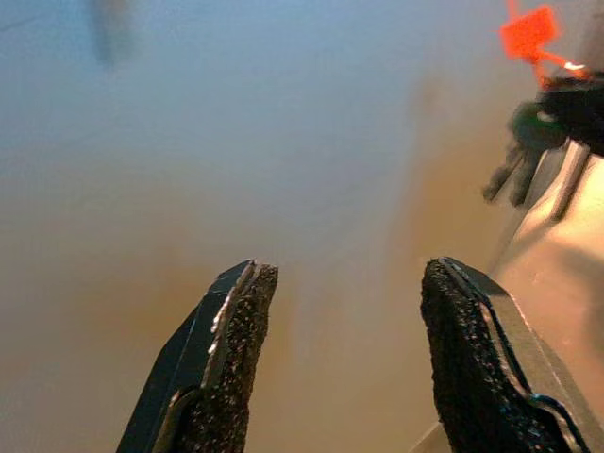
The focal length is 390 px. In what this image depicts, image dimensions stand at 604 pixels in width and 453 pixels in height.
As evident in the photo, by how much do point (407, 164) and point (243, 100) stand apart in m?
0.156

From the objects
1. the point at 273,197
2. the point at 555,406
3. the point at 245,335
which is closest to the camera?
the point at 555,406

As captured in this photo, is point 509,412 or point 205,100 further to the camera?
point 205,100

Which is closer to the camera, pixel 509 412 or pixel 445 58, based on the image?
pixel 509 412

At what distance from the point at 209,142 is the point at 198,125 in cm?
1.1

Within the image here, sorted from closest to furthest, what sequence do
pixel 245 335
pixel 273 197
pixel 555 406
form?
pixel 555 406
pixel 245 335
pixel 273 197

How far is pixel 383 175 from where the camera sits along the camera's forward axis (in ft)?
0.960

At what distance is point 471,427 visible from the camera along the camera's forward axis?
0.071 meters

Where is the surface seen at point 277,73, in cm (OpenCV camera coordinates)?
(-1.4, -7.9, 20.0)

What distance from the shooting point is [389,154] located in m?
0.285

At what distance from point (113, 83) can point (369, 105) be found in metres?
0.154

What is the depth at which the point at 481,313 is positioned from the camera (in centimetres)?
7.8

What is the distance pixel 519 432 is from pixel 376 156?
233 mm

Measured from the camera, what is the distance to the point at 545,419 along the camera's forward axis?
6.0cm

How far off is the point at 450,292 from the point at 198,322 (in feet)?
0.186

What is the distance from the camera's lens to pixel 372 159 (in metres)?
0.277

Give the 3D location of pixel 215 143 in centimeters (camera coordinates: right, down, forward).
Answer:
(-4.6, -4.2, 19.7)

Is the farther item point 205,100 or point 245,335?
point 205,100

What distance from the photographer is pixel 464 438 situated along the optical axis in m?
0.073

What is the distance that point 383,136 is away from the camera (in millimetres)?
273

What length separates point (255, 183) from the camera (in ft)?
0.733

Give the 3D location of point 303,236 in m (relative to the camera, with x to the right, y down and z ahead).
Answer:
(-0.001, 0.008, 0.270)
